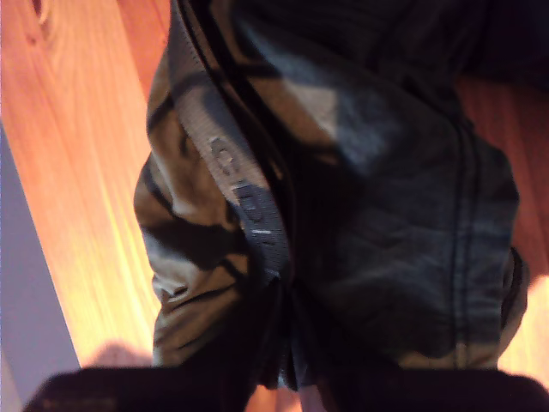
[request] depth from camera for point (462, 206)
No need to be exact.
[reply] 5 inches
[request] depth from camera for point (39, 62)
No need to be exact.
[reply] 7 inches
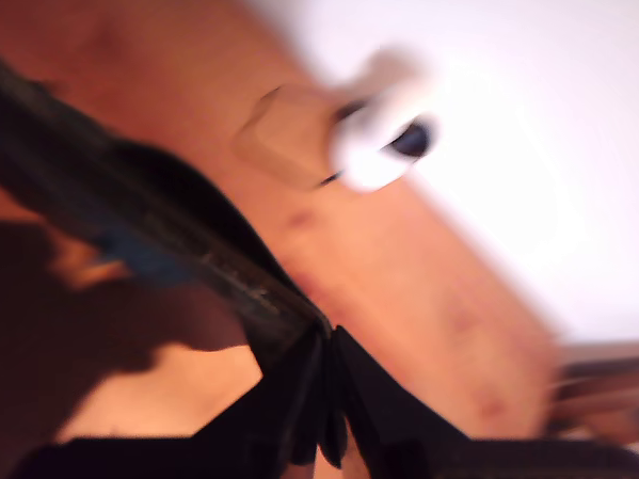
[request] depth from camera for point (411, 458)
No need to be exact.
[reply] 2 inches
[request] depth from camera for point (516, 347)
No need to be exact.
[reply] 24 inches
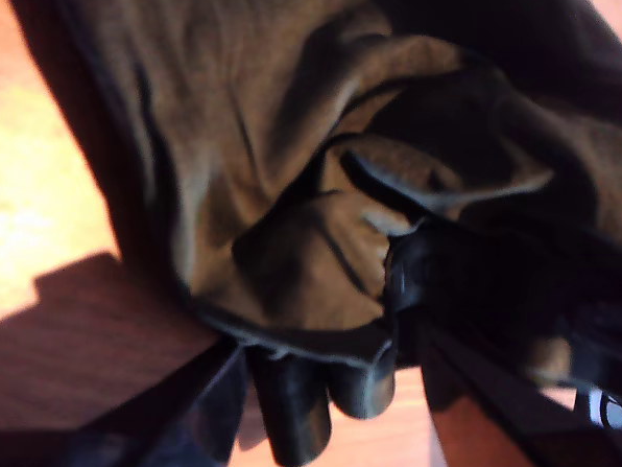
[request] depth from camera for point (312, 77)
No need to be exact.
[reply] 5 inches
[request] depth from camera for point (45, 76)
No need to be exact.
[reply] 4 inches
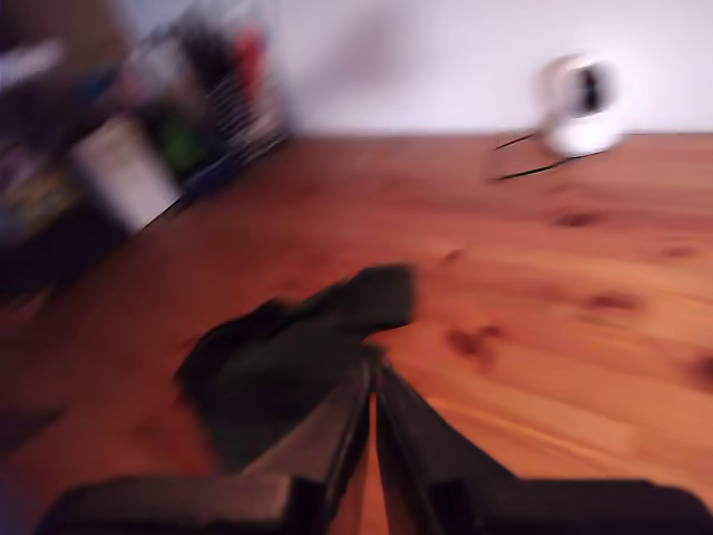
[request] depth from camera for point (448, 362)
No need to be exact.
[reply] 18 inches
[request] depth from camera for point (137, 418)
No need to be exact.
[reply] 20 inches
